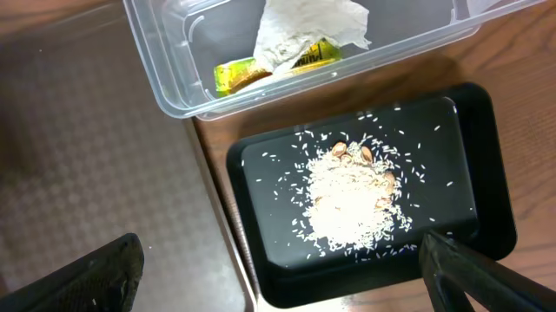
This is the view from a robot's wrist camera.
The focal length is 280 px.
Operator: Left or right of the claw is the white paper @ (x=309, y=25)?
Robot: right
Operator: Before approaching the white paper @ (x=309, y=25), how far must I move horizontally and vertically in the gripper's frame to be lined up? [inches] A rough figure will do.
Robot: 1 inch right, then 3 inches up
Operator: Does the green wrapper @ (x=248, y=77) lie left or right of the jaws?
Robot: left
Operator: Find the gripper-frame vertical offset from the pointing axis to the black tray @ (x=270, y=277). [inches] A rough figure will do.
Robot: 8 inches down
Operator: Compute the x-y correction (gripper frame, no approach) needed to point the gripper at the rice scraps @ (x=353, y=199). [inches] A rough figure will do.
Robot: 3 inches right, then 4 inches down
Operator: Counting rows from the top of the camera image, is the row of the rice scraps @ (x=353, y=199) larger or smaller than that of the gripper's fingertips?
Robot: smaller
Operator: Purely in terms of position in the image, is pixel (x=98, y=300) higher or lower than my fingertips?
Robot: lower
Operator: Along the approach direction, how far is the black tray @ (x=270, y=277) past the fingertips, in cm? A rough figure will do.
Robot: 17 centimetres
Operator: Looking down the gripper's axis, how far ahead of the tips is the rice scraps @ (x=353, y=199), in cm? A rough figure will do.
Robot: 20 centimetres
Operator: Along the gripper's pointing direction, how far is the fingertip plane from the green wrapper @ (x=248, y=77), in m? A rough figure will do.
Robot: 0.23 metres
